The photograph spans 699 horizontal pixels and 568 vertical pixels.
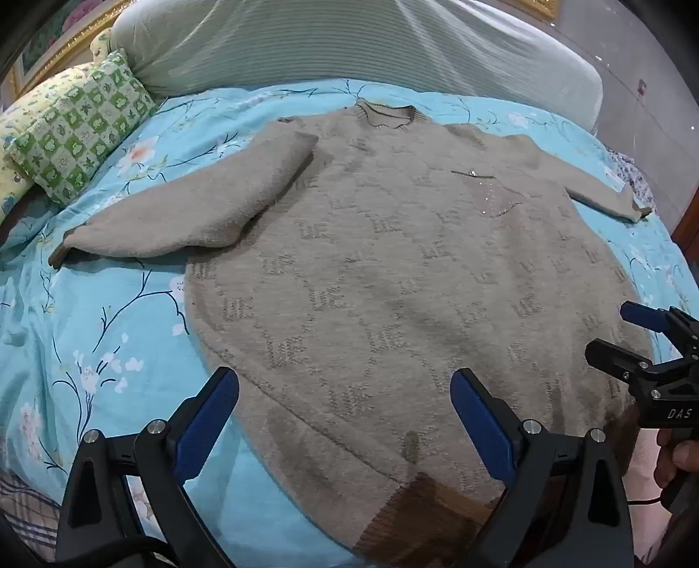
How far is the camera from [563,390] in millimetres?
155

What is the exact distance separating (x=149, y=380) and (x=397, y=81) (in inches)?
29.61

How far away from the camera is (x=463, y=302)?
208 millimetres

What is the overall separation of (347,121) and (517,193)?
0.278 m

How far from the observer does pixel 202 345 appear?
0.179 m

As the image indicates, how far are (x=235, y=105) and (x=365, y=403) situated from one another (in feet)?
1.832

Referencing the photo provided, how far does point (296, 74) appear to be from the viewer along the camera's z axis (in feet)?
1.573

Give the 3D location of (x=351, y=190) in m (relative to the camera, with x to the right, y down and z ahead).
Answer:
(0.009, -0.118, 0.294)

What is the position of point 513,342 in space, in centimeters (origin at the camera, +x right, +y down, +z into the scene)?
(13.6, 3.9, 18.4)

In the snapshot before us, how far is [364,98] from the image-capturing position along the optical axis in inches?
17.43

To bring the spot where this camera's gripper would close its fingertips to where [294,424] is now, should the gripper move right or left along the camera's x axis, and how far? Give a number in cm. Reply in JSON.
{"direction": "left", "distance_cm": 3.1}

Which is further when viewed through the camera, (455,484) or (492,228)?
(492,228)

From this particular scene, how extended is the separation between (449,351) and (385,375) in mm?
51

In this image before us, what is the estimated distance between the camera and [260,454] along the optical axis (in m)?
0.142

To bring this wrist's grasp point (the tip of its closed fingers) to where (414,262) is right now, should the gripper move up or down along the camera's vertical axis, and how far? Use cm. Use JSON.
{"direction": "up", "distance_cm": 6.3}

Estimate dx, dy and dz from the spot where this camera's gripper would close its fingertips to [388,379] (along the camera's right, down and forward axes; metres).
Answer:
(0.031, 0.023, 0.045)

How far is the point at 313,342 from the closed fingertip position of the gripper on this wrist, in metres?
0.063

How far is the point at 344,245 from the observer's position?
244mm

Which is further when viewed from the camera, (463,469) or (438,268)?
(438,268)

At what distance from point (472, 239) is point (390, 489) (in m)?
0.238

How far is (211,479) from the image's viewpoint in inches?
5.37

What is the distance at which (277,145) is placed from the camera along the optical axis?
0.283 m

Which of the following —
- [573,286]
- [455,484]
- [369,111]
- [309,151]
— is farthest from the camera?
[369,111]

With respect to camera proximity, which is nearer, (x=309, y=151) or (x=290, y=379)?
(x=290, y=379)

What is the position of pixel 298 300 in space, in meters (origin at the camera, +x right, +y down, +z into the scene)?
(-0.036, 0.006, 0.209)

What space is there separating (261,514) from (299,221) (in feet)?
0.847

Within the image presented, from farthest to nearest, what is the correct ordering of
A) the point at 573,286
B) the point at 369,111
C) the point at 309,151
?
the point at 369,111
the point at 309,151
the point at 573,286
